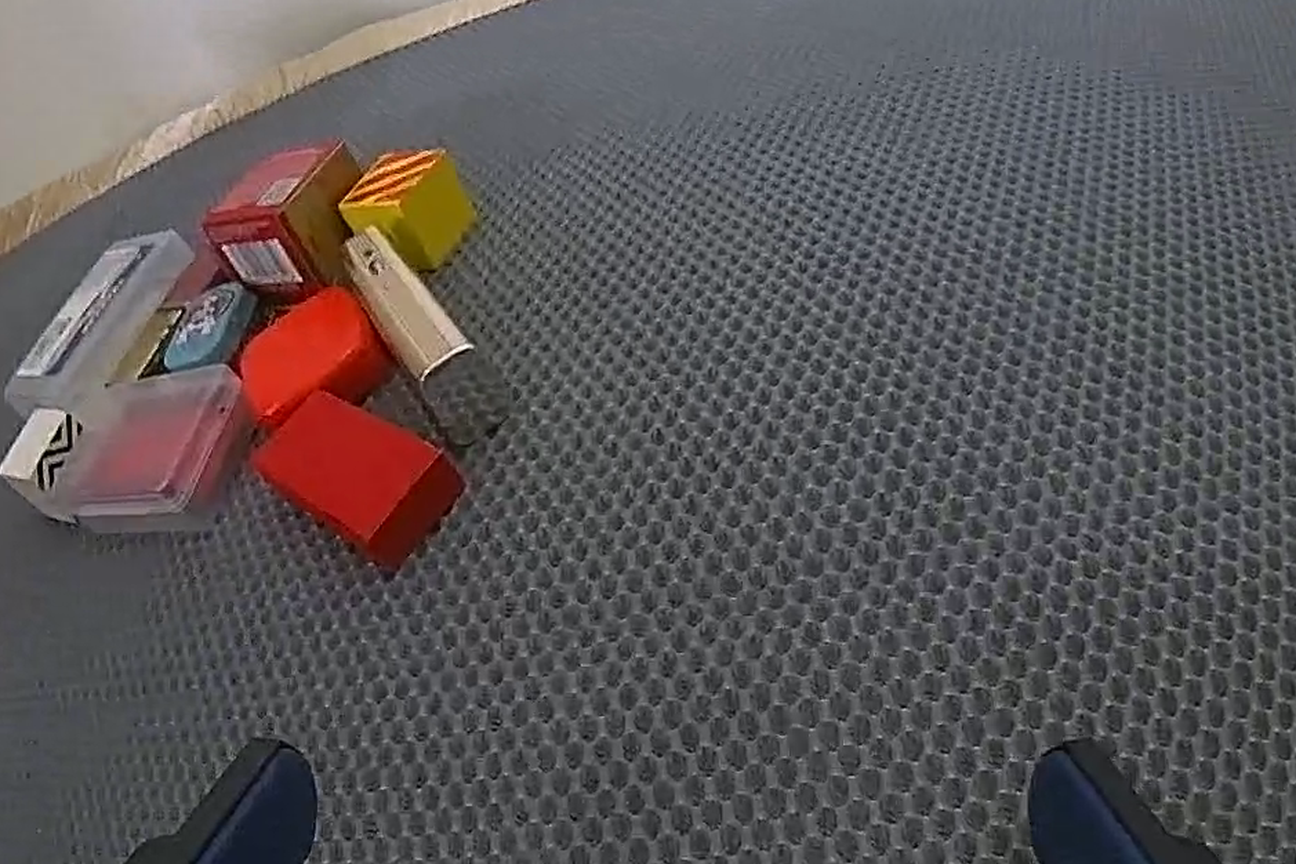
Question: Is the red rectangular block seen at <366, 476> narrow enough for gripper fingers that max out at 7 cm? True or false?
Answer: true

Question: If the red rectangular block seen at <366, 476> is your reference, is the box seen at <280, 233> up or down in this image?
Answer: up

